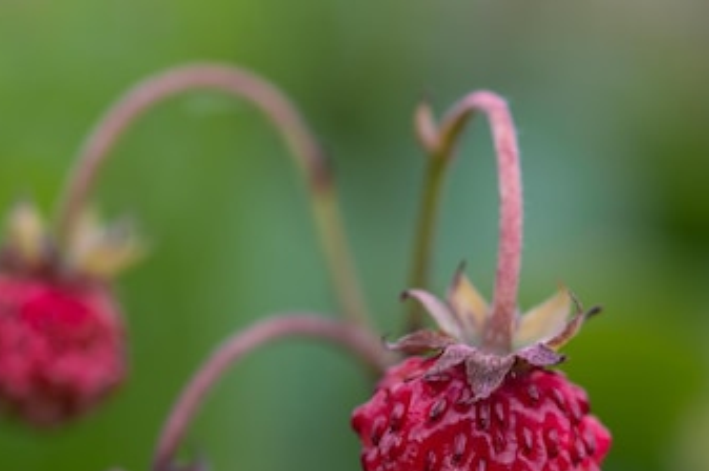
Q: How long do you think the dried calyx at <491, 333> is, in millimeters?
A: 10 millimeters.
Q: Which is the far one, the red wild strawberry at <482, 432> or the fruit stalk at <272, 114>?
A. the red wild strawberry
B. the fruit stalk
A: B.
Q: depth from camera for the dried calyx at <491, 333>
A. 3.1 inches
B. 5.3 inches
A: B.
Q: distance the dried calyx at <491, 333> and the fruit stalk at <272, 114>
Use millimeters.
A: 26 millimeters.
